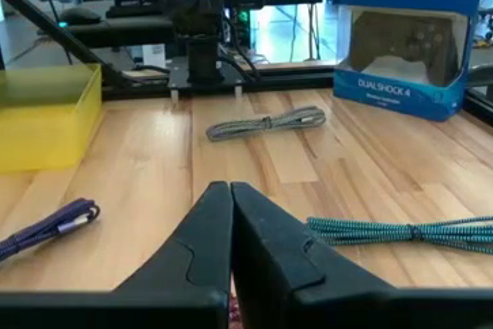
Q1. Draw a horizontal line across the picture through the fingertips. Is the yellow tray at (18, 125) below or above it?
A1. Above

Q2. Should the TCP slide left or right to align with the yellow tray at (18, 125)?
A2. Left

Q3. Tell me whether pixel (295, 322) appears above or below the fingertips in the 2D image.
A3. Below

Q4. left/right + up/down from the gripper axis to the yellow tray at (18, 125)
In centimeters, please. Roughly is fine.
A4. Left 21 cm, down 13 cm

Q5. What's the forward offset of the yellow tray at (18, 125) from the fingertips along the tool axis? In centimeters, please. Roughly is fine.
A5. 38 cm

